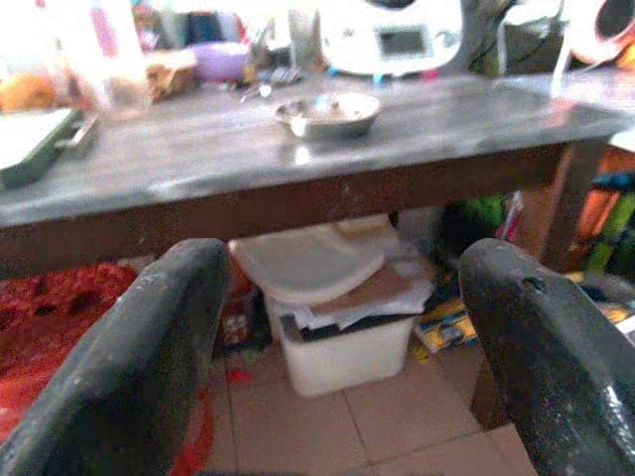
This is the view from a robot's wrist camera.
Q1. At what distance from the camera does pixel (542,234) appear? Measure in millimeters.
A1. Depth: 600 mm.

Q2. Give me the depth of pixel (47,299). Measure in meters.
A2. The camera is 0.647 m from pixel (47,299).

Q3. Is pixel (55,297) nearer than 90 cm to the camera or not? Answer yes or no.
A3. Yes.

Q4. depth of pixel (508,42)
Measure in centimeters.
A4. Looks like 92.2 cm.

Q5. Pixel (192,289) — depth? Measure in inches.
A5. Estimated at 2.9 in.

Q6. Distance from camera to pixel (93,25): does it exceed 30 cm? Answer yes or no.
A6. Yes.

